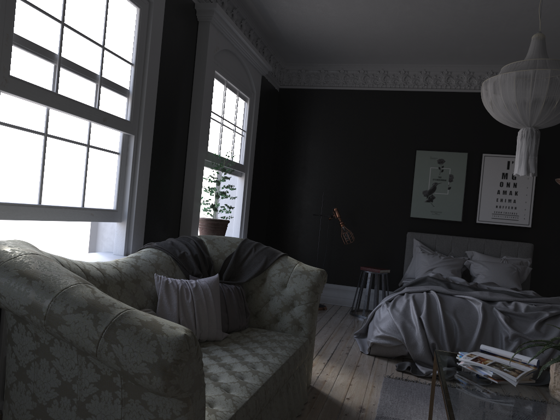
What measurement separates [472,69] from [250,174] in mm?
3774

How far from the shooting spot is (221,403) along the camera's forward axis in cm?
230

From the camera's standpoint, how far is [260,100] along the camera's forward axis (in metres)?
7.32

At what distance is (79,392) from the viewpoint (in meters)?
1.82

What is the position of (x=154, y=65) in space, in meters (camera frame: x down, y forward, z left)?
(-1.31, 4.10, 1.06)

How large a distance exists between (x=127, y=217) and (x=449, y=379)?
8.87ft

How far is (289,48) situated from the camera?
290 inches

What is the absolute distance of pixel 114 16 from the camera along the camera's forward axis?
361cm

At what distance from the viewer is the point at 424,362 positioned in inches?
183

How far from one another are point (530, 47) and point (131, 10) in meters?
3.19

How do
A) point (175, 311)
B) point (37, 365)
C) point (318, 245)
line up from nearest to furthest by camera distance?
point (37, 365) < point (175, 311) < point (318, 245)

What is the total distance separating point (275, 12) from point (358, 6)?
3.48 ft

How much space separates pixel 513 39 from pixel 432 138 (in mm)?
1803

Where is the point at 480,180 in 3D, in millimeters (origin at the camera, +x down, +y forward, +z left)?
(-590, 7348, -3037)

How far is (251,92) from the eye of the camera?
6.61 metres

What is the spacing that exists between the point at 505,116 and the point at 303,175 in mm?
4476

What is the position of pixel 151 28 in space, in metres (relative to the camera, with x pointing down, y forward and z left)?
(-1.58, 4.01, 1.06)

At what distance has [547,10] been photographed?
5.40m

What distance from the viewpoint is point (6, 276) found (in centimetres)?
171

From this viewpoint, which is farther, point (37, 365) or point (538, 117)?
point (538, 117)

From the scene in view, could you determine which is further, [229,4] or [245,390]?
[229,4]

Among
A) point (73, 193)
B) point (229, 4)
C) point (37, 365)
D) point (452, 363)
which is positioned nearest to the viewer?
point (37, 365)

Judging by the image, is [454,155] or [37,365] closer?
[37,365]
